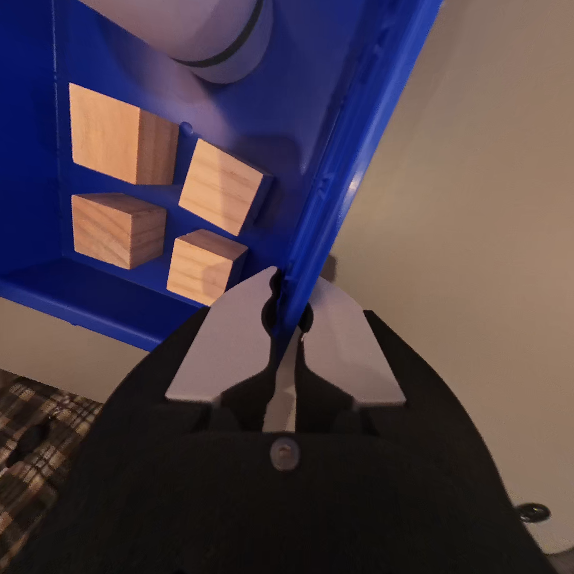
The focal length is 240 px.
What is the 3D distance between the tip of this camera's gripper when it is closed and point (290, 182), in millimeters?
62

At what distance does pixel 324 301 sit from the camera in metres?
0.100

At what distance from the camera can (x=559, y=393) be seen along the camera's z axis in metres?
0.204

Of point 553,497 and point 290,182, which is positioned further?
point 553,497

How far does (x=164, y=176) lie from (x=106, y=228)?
50 mm

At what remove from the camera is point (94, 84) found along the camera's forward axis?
154mm

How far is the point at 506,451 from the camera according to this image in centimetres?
23.6

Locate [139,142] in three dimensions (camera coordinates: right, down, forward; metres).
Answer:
(-0.081, -0.079, 0.131)

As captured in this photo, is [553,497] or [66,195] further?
[553,497]

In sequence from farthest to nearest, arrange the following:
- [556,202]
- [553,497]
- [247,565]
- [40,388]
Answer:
1. [40,388]
2. [553,497]
3. [556,202]
4. [247,565]

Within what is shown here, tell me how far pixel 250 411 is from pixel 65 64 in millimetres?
233

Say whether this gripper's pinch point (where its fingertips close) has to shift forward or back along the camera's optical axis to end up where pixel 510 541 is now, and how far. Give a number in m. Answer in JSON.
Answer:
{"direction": "back", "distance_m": 0.102}

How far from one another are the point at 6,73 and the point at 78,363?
0.252m

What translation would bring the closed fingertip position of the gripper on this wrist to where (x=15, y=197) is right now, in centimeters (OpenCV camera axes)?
(-18.0, -5.0, 1.6)

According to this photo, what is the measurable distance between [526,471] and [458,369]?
15.1cm

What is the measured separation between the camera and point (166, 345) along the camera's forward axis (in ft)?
0.256

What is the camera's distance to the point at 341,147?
0.310ft

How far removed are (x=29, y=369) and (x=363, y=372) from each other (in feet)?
1.266

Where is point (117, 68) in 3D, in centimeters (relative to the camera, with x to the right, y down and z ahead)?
(-10.5, -13.5, 14.9)

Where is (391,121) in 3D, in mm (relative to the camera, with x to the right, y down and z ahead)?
(64, -102, 148)

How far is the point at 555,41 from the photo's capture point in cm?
12.6

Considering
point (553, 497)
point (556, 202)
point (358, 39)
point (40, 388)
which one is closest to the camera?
point (358, 39)

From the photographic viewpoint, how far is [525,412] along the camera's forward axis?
0.708 ft

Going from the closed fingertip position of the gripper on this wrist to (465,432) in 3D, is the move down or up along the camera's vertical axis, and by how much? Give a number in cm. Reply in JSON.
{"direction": "down", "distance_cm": 4.4}

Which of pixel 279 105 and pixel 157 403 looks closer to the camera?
pixel 157 403

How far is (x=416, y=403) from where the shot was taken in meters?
0.063
